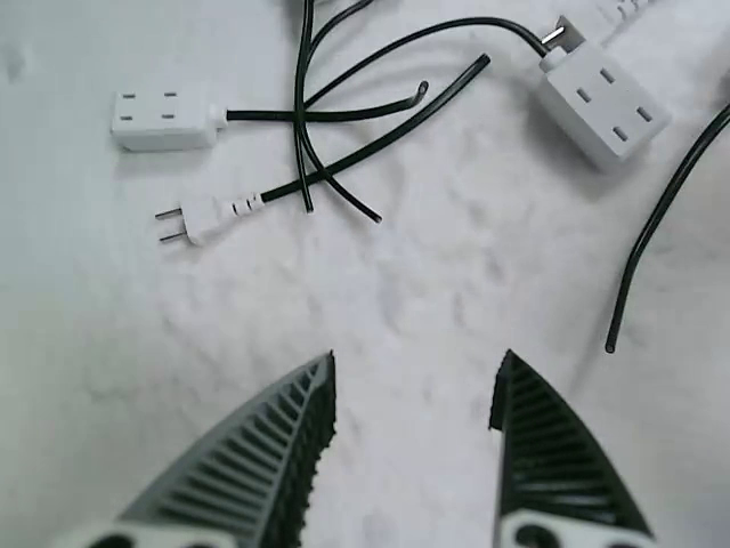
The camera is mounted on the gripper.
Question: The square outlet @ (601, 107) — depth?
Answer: 8.3 inches

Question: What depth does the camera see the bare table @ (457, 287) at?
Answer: 9.0 inches

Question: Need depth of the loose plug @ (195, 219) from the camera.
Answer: 9.8 inches

